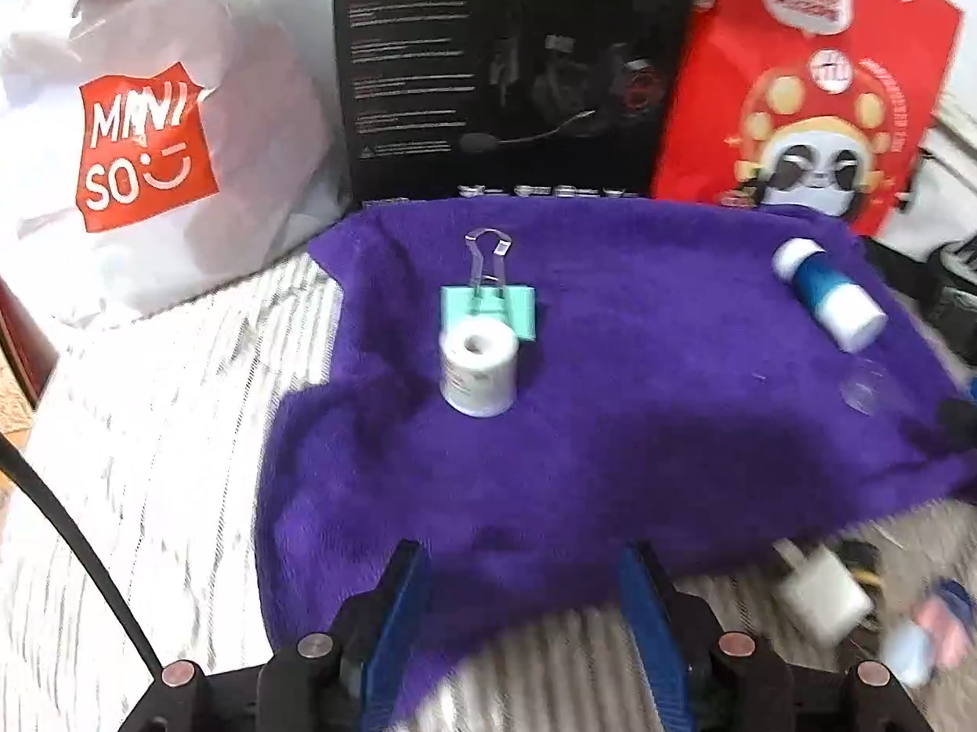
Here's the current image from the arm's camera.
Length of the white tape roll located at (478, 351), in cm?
4.1 cm, roughly.

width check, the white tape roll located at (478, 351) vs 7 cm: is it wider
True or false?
False

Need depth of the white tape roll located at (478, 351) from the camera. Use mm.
About 191 mm.

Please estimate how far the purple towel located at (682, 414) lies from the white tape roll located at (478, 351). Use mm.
The distance is about 95 mm.

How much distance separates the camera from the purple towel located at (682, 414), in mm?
It's 208 mm away.

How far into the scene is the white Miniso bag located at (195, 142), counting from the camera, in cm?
15.2 cm from the camera.

